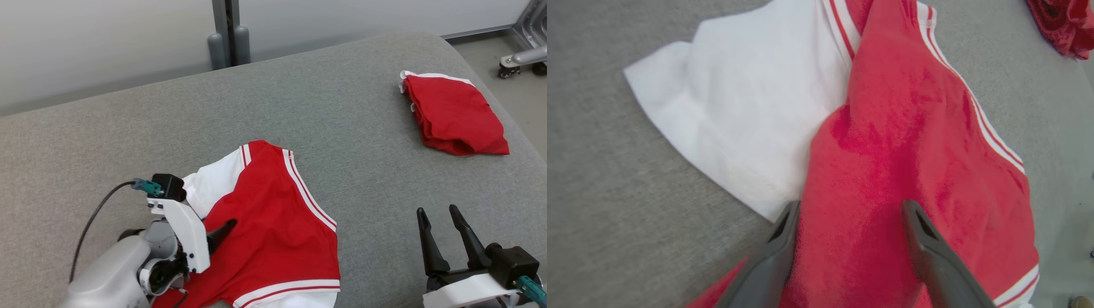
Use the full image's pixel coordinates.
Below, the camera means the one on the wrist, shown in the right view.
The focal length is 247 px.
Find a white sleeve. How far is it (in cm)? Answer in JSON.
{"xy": [738, 115], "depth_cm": 11.1}
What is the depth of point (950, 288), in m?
0.065
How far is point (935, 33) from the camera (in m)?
0.196
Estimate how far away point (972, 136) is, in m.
0.166
